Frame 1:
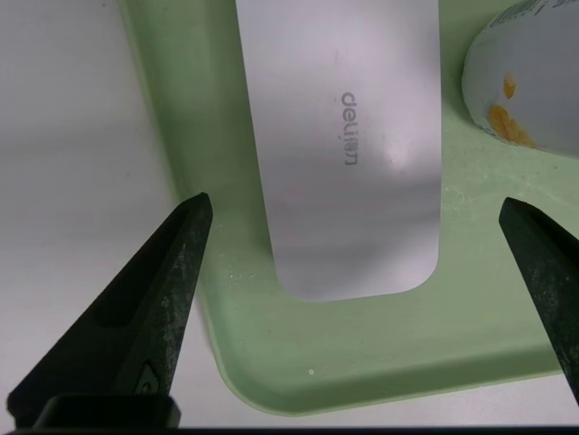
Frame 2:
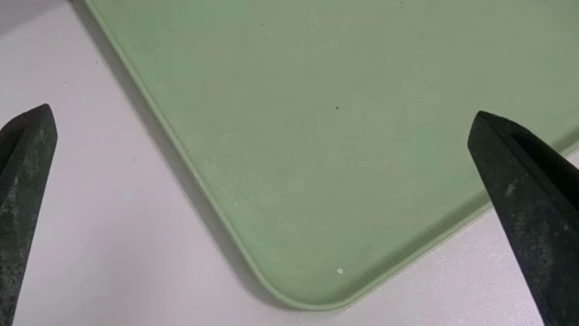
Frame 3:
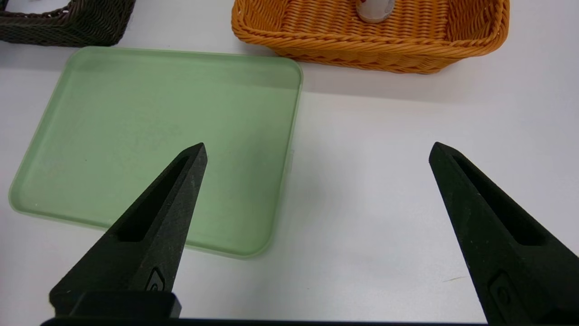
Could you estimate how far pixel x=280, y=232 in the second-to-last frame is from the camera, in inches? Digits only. 11.4
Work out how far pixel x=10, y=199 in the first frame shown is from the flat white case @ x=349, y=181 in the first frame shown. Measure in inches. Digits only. 5.5
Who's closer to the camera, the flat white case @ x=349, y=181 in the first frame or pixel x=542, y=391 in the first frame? flat white case @ x=349, y=181 in the first frame
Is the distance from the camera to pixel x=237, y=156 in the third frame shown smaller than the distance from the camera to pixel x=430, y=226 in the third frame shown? no
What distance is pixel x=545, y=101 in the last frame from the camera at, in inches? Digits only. 13.9
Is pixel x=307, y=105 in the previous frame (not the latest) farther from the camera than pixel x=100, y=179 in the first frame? yes
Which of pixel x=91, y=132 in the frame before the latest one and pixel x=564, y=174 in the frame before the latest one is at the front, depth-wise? pixel x=564, y=174 in the frame before the latest one
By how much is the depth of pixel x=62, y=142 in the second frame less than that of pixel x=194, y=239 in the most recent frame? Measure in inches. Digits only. 2.7
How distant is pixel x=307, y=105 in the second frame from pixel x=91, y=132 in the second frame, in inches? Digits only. 4.7
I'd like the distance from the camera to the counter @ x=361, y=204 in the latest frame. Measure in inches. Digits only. 13.6
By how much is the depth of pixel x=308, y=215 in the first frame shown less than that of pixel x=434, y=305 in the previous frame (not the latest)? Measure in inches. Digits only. 6.1
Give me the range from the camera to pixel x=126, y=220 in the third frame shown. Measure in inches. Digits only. 3.1
